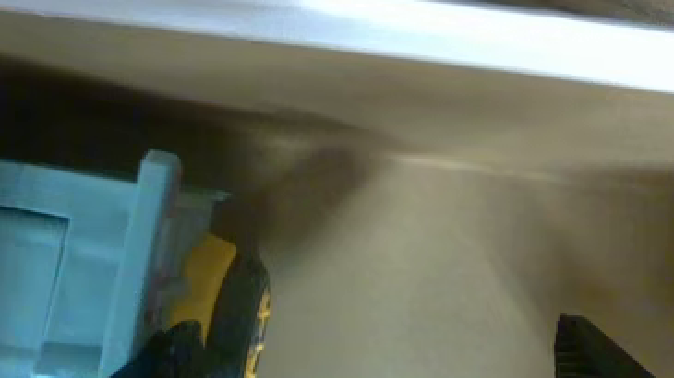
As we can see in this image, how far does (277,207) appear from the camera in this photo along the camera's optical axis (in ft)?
0.501

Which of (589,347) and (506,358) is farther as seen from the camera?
(506,358)

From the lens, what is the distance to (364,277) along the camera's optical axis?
0.151 meters

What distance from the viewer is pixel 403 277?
15.1 centimetres

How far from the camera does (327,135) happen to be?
0.465 feet

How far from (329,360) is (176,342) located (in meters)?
0.069

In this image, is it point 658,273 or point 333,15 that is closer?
point 333,15

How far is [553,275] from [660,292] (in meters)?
0.027

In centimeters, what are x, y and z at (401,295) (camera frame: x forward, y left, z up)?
(15.1, -1.6, -2.6)

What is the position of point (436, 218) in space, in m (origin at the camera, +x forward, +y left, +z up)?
(0.151, -0.025, -0.007)

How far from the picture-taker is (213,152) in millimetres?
154

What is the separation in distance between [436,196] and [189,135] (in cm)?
6.5

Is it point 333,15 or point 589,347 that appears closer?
point 333,15

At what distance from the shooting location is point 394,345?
0.150m

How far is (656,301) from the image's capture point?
0.485ft

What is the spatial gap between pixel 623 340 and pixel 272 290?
0.286ft

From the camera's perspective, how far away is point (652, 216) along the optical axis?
0.148 metres

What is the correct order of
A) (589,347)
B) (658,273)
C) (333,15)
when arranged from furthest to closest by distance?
(658,273)
(589,347)
(333,15)

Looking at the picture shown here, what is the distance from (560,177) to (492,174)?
0.017 meters

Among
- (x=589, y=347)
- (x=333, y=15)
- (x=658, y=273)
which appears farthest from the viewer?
(x=658, y=273)

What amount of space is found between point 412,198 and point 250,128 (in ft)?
0.145

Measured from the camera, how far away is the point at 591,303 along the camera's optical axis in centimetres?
14.8

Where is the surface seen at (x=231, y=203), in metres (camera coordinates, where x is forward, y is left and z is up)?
(0.153, 0.026, -0.003)
